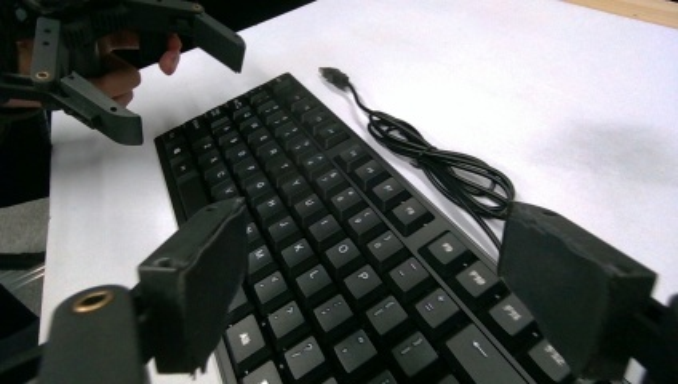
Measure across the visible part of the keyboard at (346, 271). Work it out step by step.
Real size ≈ 12.8 cm
Edge pixels: (217, 364), (436, 207)
Size in pixels = √((436 − 217)² + (364 − 207)²) = 269 px
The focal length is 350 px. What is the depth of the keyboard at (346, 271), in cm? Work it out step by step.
Distance from the camera = focal length × real size ÷ size in pixels = 350 × 12.8 ÷ 269 = 16.7 cm
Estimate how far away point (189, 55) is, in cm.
43.0
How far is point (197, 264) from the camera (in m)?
0.066
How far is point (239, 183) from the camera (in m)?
0.228
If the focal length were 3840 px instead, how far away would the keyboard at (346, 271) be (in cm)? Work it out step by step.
Distance from the camera = focal length × real size ÷ size in pixels = 3840 × 12.8 ÷ 269 = 182.7 cm
